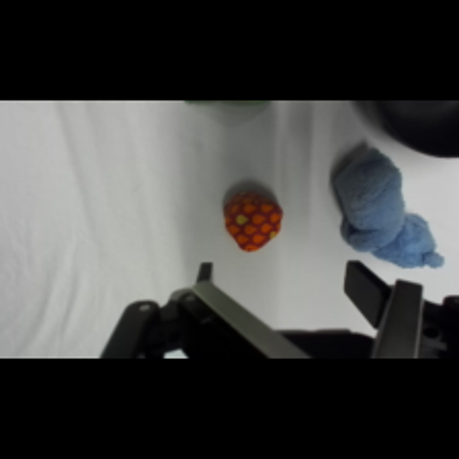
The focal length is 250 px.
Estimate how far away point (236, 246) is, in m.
0.337
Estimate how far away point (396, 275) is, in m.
0.355
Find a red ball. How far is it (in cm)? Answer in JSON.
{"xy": [253, 222], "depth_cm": 27.8}
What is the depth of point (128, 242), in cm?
33.2
